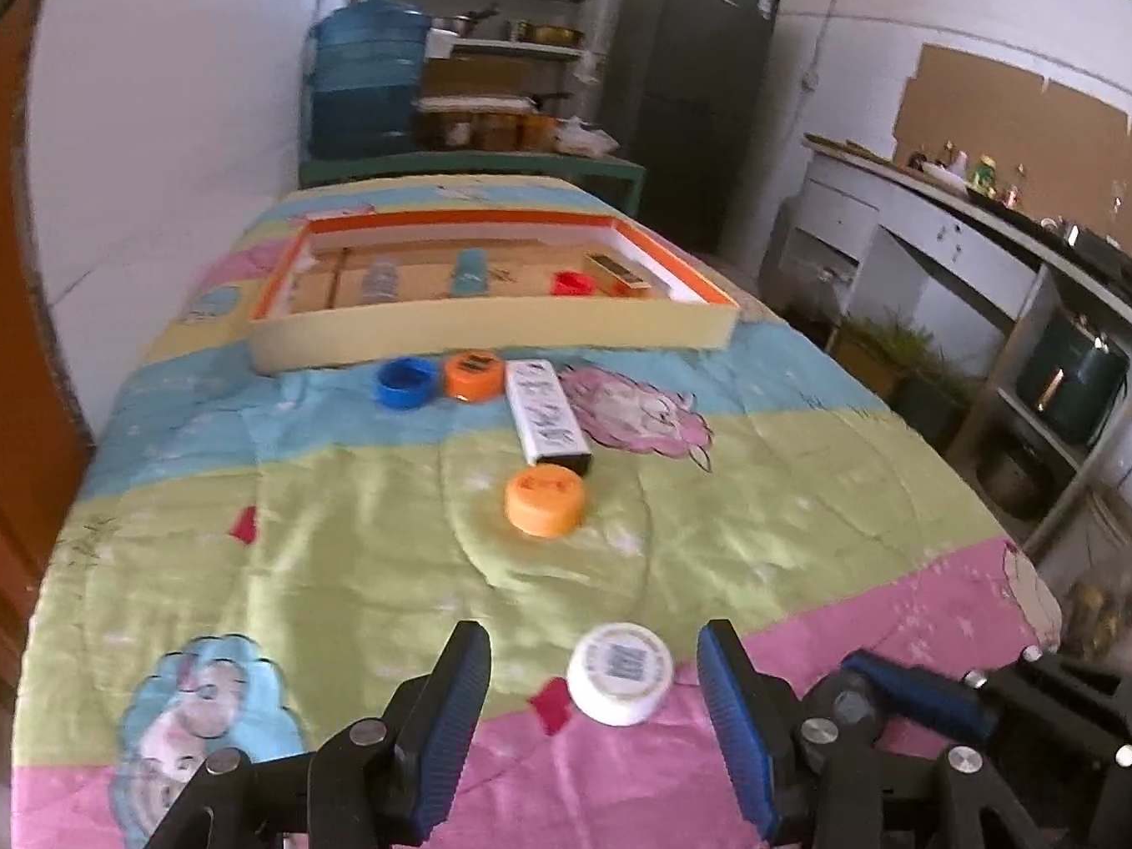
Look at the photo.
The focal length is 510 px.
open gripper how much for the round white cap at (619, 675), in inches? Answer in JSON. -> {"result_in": 1.1}
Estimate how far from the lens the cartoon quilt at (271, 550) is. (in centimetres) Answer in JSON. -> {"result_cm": 15.6}
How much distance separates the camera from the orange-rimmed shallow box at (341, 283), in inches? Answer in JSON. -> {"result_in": 12.2}
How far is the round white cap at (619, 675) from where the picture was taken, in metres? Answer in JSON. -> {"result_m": 0.138}
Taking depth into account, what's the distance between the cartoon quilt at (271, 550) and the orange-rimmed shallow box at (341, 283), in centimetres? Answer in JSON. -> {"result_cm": 24.1}
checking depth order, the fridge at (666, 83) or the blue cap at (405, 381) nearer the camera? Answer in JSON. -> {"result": "blue cap"}
